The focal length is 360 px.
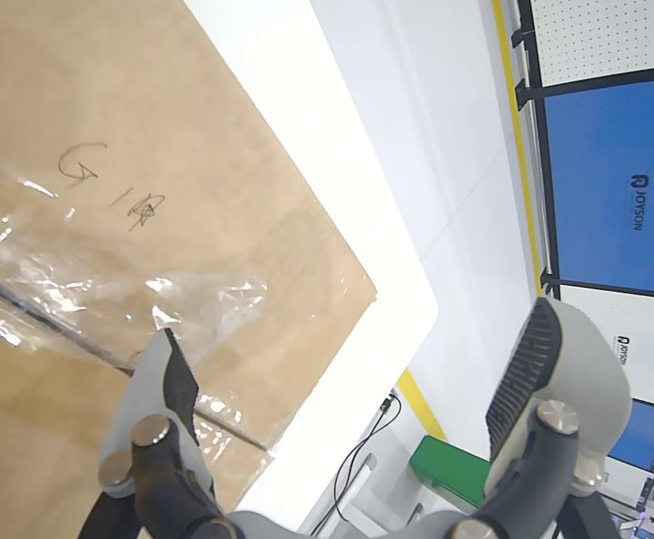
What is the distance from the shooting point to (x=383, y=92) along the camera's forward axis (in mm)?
1328

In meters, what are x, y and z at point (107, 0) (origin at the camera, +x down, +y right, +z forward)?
(-0.095, -0.078, 0.132)

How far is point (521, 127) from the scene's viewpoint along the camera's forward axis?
2.108m

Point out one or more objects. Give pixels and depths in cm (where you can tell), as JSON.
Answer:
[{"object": "black cable", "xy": [359, 447]}, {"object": "green bin", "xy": [452, 468], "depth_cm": 162.4}]

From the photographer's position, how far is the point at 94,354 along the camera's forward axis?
0.142 m

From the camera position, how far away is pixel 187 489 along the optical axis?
70 mm

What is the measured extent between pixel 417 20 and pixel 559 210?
5.686ft

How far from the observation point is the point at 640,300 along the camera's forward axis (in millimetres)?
2347

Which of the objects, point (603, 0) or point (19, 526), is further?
point (603, 0)

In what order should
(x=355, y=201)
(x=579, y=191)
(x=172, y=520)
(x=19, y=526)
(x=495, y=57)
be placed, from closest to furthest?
(x=172, y=520), (x=19, y=526), (x=355, y=201), (x=495, y=57), (x=579, y=191)

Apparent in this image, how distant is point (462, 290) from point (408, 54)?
1175 millimetres

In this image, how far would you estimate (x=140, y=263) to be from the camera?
0.149 meters

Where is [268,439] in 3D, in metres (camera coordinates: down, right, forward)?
(0.096, -0.033, 0.195)

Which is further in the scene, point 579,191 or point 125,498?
point 579,191

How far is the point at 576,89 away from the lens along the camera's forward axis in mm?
1862

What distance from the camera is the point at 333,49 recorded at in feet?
3.808

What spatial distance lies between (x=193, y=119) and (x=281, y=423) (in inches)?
6.22

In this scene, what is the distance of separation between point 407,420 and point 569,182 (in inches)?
73.69
